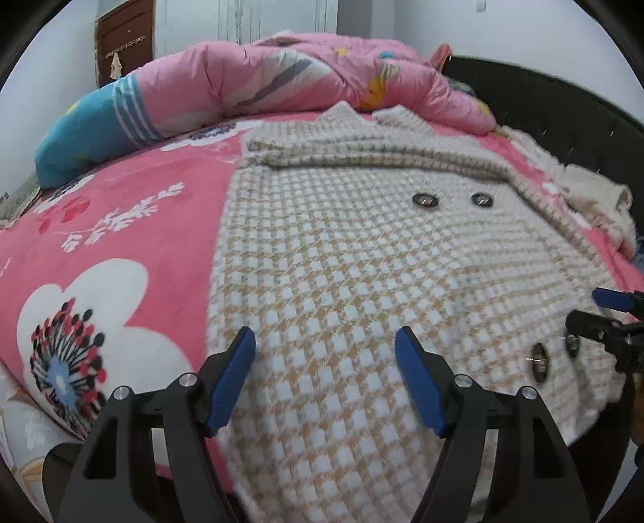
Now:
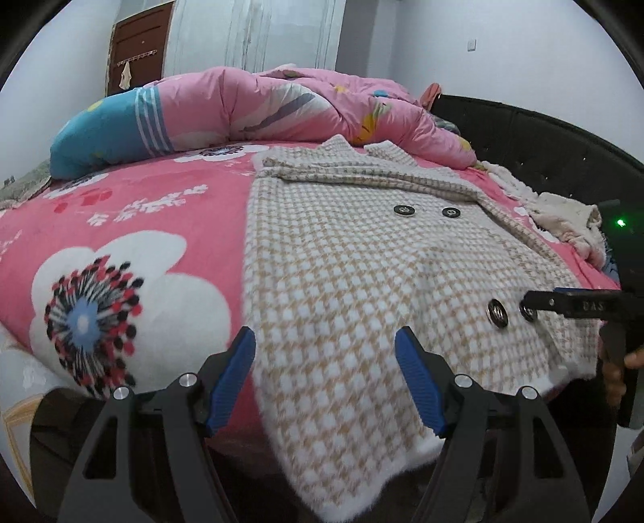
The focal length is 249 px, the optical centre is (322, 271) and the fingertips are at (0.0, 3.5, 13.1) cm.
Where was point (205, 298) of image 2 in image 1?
[162, 360]
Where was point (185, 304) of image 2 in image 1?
[144, 368]
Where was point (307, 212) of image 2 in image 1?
[298, 214]
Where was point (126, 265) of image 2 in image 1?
[88, 314]
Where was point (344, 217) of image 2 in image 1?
[348, 215]
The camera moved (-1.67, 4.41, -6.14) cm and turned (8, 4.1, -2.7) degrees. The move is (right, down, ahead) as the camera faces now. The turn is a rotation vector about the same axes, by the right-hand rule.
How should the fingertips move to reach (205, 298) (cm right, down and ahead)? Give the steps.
Same point in image 1: (162, 360)
Lens distortion: too large to triangulate
Depth ≈ 16.3 cm
Right of the camera ≈ -8.4 cm
Down from the camera ≈ 1.9 cm
Offset = (right, down, depth) - fingertips = (-8.4, 1.9, 16.3) - (0.0, 3.5, 13.1) = (-8.4, -1.6, 3.2) cm
Between the fingers? no
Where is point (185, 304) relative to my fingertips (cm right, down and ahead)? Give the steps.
Same point in image 1: (144, 368)
Lens distortion: too large to triangulate
Depth ≈ 15.5 cm
Right of the camera ≈ -9.6 cm
Down from the camera ≈ 2.3 cm
Offset = (right, down, depth) - fingertips = (-9.6, 2.3, 15.5) - (0.0, 3.5, 13.1) = (-9.6, -1.2, 2.4) cm
Between the fingers? no
